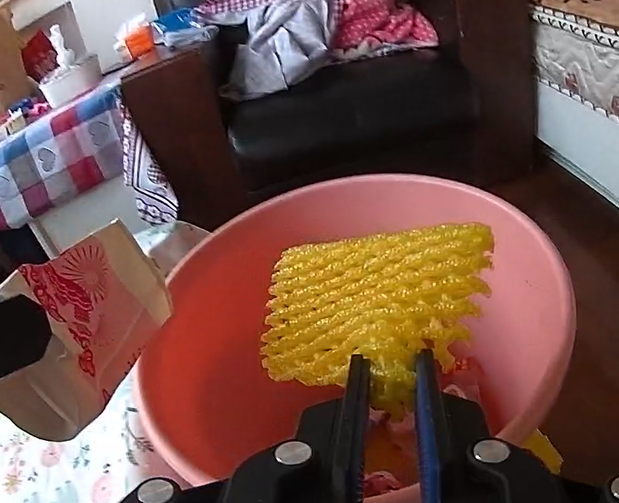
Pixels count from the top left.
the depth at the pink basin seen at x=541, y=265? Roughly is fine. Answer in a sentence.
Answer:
In camera coordinates, the pink basin seen at x=541, y=265 has a depth of 20 cm.
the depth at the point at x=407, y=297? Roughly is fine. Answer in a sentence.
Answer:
In camera coordinates, the point at x=407, y=297 has a depth of 13 cm.
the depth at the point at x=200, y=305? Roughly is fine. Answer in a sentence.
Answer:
In camera coordinates, the point at x=200, y=305 has a depth of 28 cm.
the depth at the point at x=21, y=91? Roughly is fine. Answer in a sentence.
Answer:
In camera coordinates, the point at x=21, y=91 has a depth of 120 cm.
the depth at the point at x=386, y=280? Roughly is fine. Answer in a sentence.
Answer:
In camera coordinates, the point at x=386, y=280 has a depth of 14 cm.
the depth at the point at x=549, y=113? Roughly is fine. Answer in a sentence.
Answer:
In camera coordinates, the point at x=549, y=113 has a depth of 97 cm.
